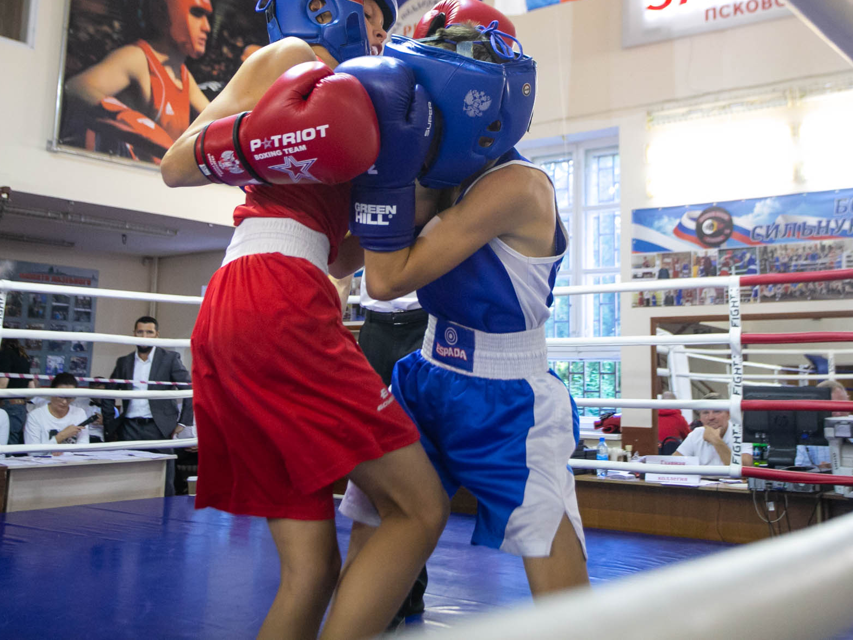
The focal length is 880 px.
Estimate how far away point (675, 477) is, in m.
4.098
